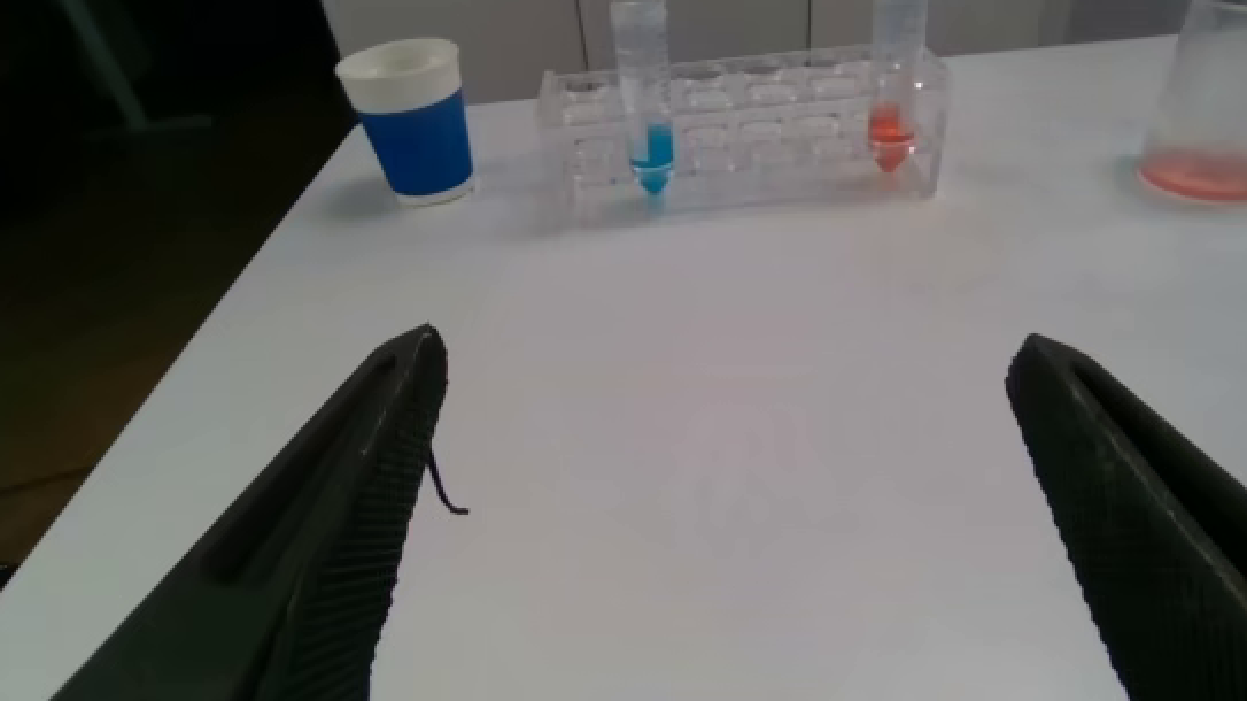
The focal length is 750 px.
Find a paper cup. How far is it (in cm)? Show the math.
Position in the image: (412, 141)
Endpoints: (395, 43), (414, 203)
Size in the image = √((414 - 395)² + (203 - 43)²) = 161 px
Physical size ≈ 10.5 cm
Depth = focal length × physical size / size in the image = 750 × 10.5 / 161 = 48.9 cm
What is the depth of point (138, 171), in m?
2.606
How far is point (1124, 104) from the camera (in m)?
0.535
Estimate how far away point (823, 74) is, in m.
0.448
